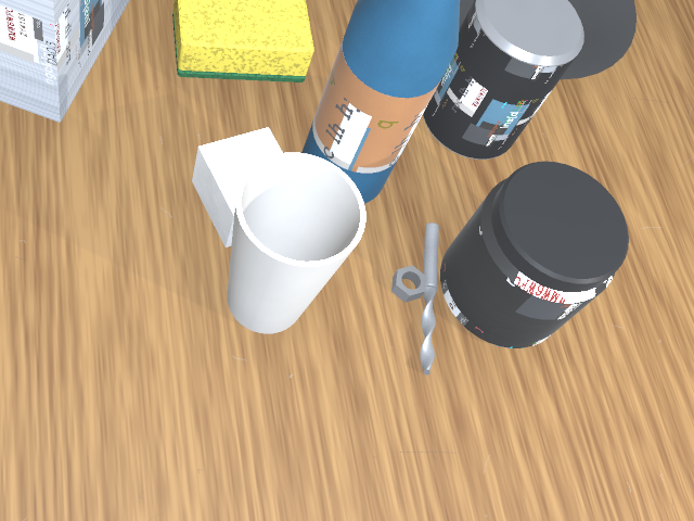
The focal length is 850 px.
(1) At what distance from the camera does the nut located at (x=411, y=276) appear?
A: 131.3 cm
B: 54.5 cm
C: 35.1 cm
D: 84.6 cm
Solution: B
(2) Between the point at (x=461, y=292) and the nut located at (x=411, y=276), how far is it?
A: 3.8 cm
B: 1.8 cm
C: 2.6 cm
D: 5.6 cm
Solution: A
(3) What's the distance to the cup located at (x=293, y=226) from the camera position?
A: 48.8 cm
B: 105.8 cm
Solution: A
(4) i need the depth for the can located at (x=502, y=73)
A: 53.0 cm
B: 26.2 cm
Solution: A
(5) please estimate depth for the point at (x=293, y=137)
A: 57.9 cm
B: 33.7 cm
C: 19.6 cm
Solution: A
